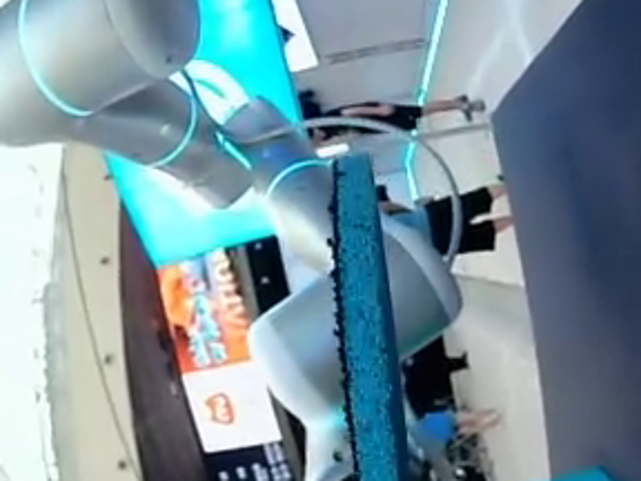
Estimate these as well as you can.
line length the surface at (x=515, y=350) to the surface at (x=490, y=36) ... 2.7 metres
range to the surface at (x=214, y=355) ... 6.5 metres
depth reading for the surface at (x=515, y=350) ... 3.9 metres
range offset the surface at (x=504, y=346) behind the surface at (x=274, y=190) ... 3.7 metres
